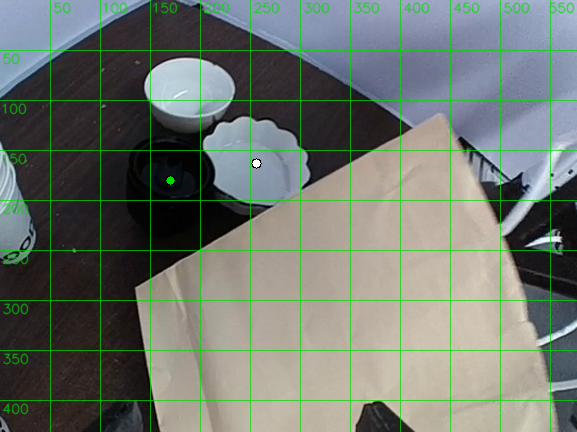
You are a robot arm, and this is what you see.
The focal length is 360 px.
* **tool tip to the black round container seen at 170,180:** 30 centimeters.
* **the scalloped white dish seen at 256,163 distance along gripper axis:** 40 centimeters.
